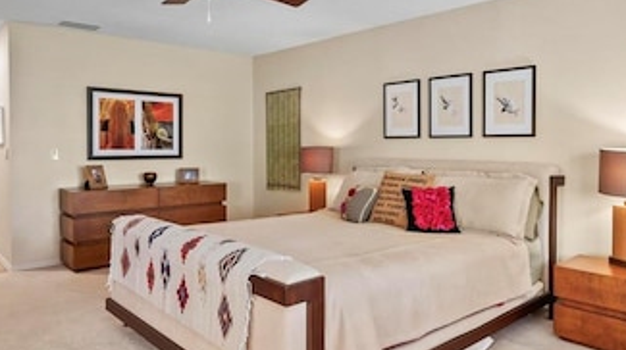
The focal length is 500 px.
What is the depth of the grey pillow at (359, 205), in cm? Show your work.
Edge pixels: (360, 186), (360, 223)
Real size: about 30.7 cm
Size in pixels = 223 - 186 = 37 px
Distance = focal length * real size / size in pixels = 500 * 30.7 / 37 = 414.9 cm
